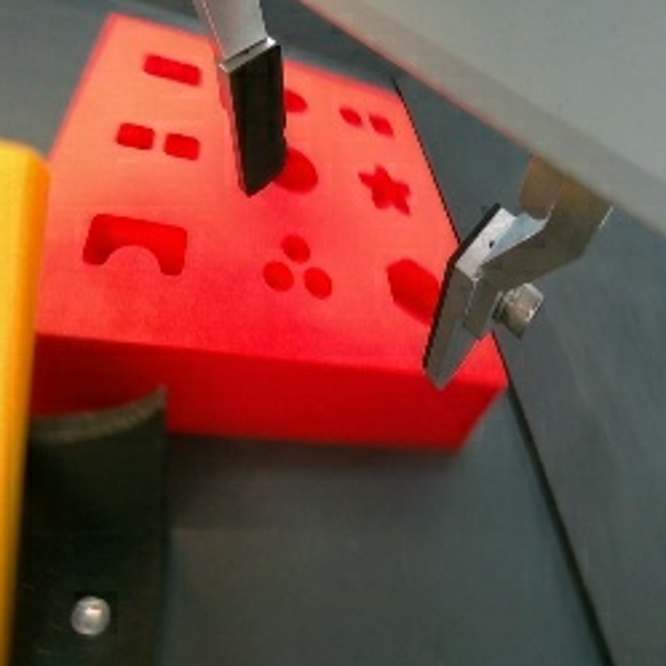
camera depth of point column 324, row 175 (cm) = 26.3
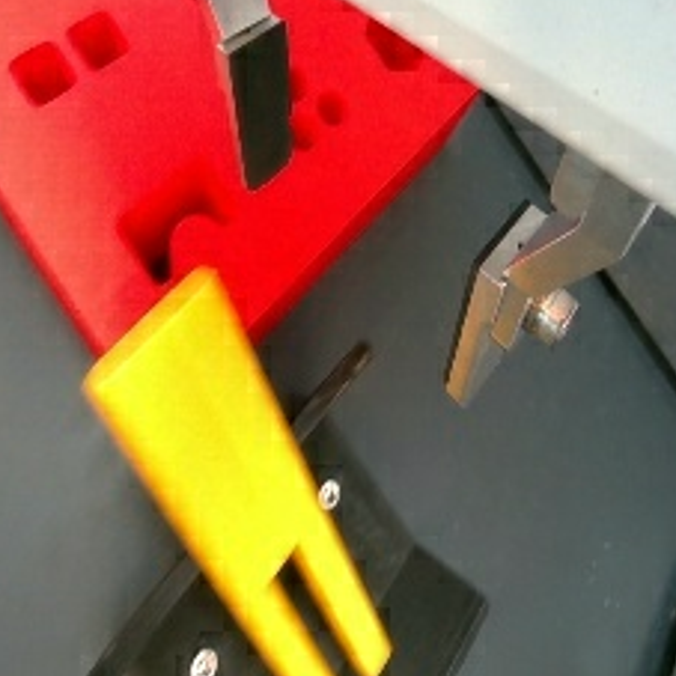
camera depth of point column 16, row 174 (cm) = 17.0
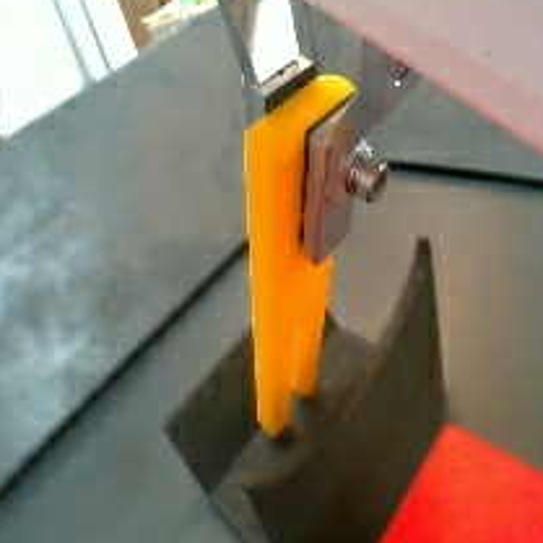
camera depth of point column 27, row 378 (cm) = 31.8
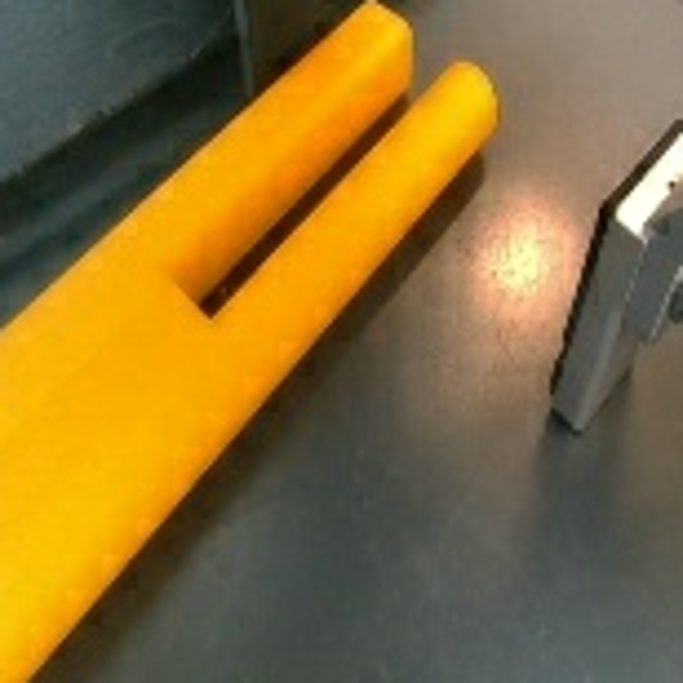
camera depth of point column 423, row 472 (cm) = 12.5
